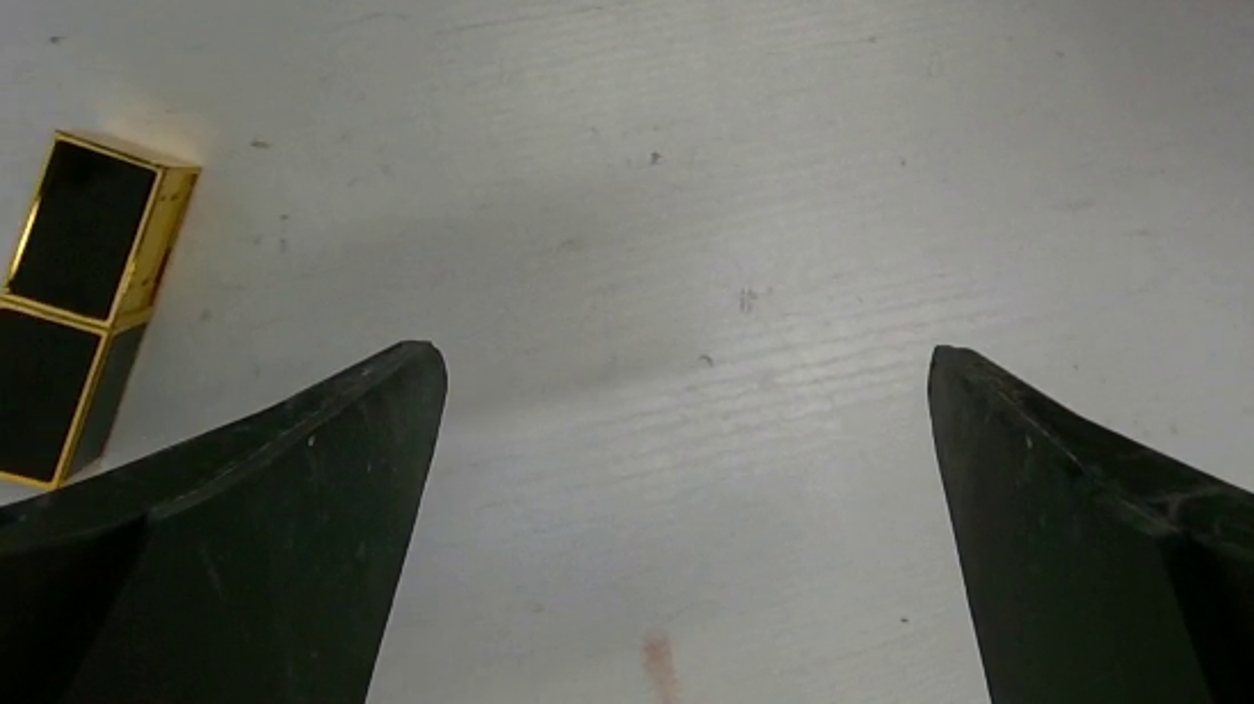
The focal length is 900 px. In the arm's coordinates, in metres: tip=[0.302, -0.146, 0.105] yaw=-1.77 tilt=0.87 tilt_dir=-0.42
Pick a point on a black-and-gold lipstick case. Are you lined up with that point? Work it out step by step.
Black-and-gold lipstick case: pixel (81, 309)
Where the gripper would land if lowered vertically: (610, 313)
Gap right in the picture ≈ -0.115 m
Gap up in the picture ≈ 0.004 m
Picture right, in the arm's axes = (cos(yaw), sin(yaw)) = (cos(-1.77), sin(-1.77)) = (-0.198, -0.980)
Picture up, in the arm's axes = (-sin(yaw), cos(yaw)) = (0.980, -0.198)
Move = gap right × picture right + gap up × picture up = -0.115 × (-0.198, -0.980) + 0.004 × (0.980, -0.198) = (0.027, 0.112) m
New position = tip + move = (0.302, -0.146) + (0.027, 0.112) = (0.329, -0.034) m
Distance to move = √(0.027² + 0.112²) = 0.115 m
Lined up (within 0.02 m)? 0.115 ≥ 0.02, so no
